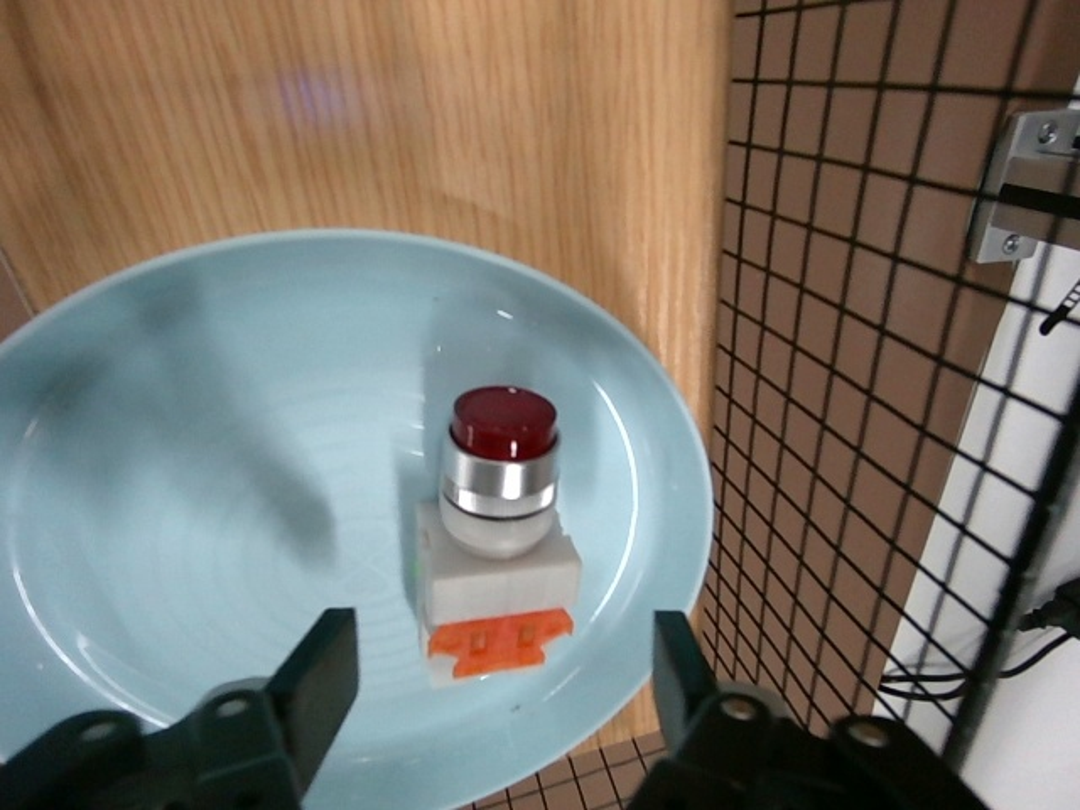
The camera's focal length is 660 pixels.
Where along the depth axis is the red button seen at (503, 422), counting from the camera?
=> 14.0 cm
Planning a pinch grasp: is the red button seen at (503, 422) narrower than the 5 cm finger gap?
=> yep
